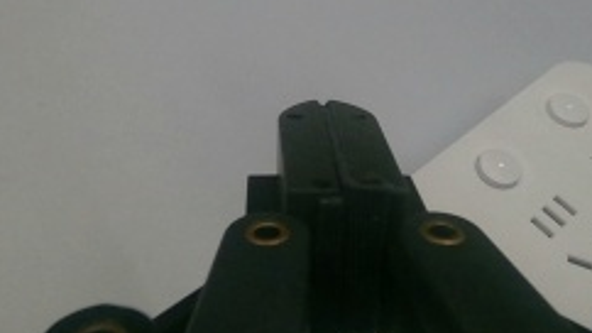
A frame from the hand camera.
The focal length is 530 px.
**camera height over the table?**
Approx. 18.1 cm

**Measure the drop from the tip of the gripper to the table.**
Approx. 8.8 cm

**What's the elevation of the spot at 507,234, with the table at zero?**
Approx. 3.1 cm

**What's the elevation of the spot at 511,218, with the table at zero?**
Approx. 3.2 cm

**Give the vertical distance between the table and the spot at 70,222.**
Approx. 0.0 cm

